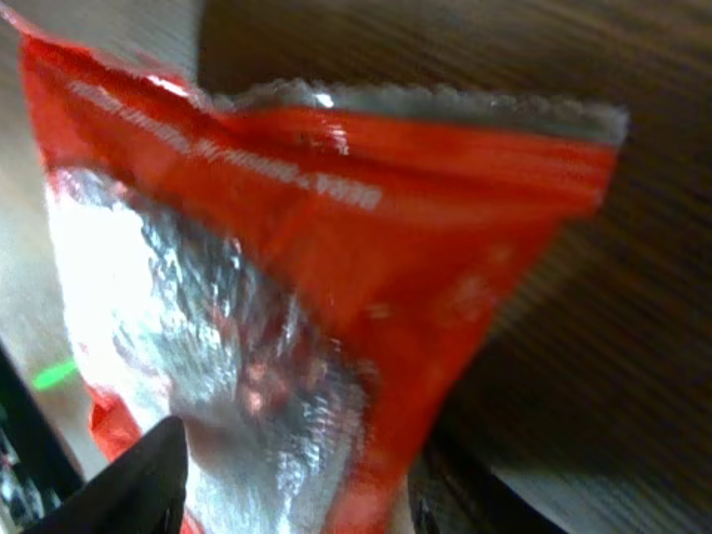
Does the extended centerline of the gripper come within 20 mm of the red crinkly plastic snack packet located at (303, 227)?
no
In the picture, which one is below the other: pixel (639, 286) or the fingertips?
the fingertips
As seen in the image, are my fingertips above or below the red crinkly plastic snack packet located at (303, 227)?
below
